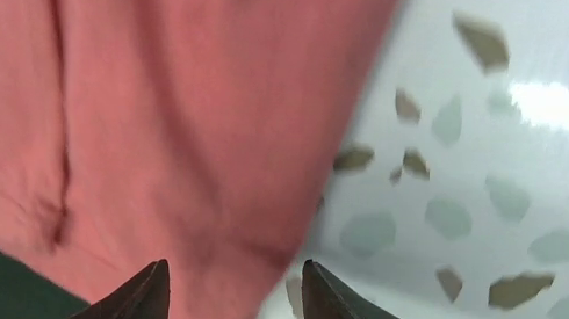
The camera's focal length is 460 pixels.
**Question:** My fingers vs the cloth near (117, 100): how far apart, left to right?
**Answer:** left: 1.7 in

**Question:** What's the forward offset of the cloth from the fingertips along the tool axis?
**Answer:** about 2.2 in

